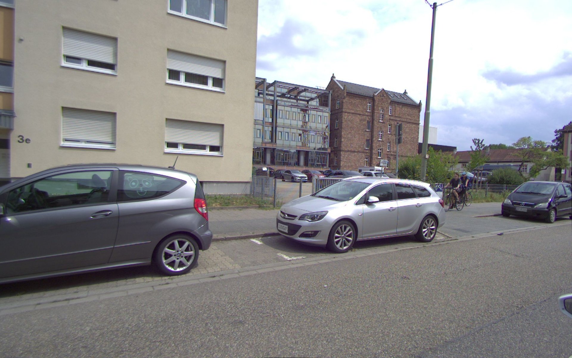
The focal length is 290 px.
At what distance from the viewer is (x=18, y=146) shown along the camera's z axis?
33.2 feet

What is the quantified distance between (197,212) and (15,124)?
32.4 ft

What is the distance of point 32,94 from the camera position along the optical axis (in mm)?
10224

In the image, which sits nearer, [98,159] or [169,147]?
[98,159]

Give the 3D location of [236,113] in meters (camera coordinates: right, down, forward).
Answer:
(-2.42, -3.00, 13.59)

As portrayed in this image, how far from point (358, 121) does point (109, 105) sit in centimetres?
5651

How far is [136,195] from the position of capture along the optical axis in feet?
13.6

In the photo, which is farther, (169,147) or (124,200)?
(169,147)

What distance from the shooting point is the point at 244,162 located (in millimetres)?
13904

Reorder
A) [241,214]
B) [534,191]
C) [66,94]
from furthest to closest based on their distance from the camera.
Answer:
1. [534,191]
2. [66,94]
3. [241,214]

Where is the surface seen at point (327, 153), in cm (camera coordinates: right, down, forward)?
(872, -583, 6492)

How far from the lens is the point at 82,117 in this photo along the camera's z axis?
11.0m

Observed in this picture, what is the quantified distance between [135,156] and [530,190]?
1627 cm

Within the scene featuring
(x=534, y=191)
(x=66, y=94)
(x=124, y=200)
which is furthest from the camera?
(x=534, y=191)

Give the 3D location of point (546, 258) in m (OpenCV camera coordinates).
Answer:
(5.22, 1.49, 5.93)

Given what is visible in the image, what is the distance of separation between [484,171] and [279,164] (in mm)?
34455

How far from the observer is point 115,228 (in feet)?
13.0

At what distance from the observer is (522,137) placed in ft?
84.3

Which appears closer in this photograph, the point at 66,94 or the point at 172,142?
the point at 66,94

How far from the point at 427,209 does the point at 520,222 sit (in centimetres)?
611

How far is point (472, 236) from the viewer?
7860 mm

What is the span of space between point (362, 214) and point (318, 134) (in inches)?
2088

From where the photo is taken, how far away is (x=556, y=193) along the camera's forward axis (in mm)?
11914
